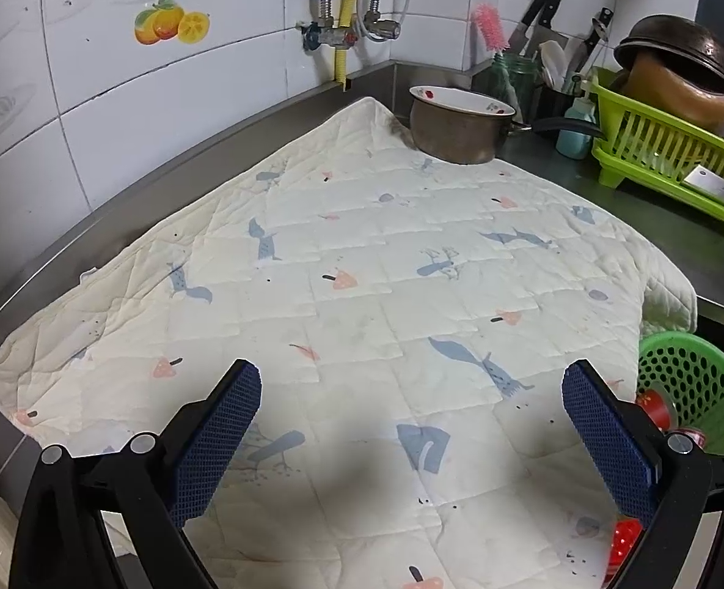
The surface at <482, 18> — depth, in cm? 53.5
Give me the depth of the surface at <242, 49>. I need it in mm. 383
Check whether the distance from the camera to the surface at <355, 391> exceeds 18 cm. Yep
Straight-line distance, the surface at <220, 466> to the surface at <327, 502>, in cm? 18.8
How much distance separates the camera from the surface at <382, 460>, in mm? 269
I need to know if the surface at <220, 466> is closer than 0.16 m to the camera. Yep
